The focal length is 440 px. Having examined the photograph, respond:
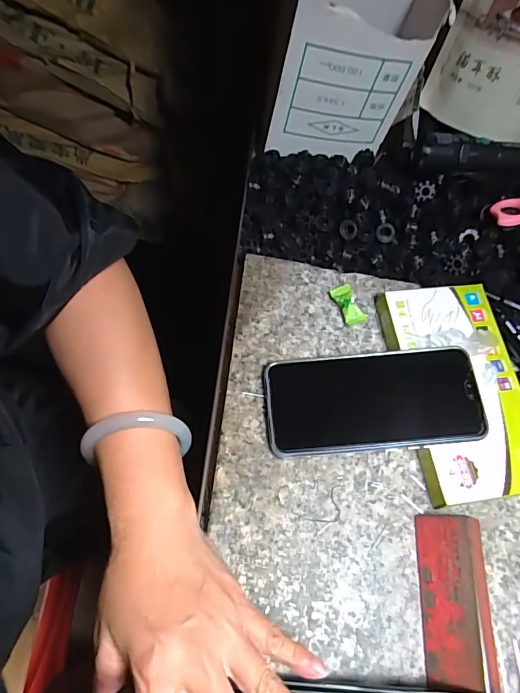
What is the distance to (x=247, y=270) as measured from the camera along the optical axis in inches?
15.44

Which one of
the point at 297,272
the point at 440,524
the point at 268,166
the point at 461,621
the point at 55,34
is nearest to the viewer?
the point at 461,621

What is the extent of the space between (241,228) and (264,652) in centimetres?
34.3

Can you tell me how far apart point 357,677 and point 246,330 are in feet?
0.838

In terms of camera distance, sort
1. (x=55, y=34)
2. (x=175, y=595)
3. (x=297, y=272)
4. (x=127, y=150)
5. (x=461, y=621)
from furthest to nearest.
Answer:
(x=127, y=150) → (x=55, y=34) → (x=297, y=272) → (x=461, y=621) → (x=175, y=595)

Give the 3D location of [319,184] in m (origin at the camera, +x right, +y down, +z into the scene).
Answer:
(0.057, -0.152, 0.438)

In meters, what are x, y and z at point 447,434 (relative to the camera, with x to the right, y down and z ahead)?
(0.135, 0.064, 0.318)

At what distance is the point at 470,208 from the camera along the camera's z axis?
435 mm

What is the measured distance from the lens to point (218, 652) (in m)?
0.224

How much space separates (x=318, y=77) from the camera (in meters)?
0.397

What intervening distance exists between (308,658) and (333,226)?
0.354 metres

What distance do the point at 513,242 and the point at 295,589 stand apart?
1.239 ft

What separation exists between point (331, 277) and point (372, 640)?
0.285 meters

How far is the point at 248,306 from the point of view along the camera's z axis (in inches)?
14.72

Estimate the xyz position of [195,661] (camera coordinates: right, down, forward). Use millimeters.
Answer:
(-34, 164, 217)

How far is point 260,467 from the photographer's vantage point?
31.6 centimetres

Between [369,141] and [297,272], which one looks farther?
[369,141]

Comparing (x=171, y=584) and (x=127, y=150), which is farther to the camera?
(x=127, y=150)

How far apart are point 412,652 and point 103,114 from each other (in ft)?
3.988

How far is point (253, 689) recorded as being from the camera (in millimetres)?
225

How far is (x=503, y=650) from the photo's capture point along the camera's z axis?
290mm

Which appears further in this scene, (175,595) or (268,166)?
(268,166)

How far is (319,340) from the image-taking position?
1.221 feet
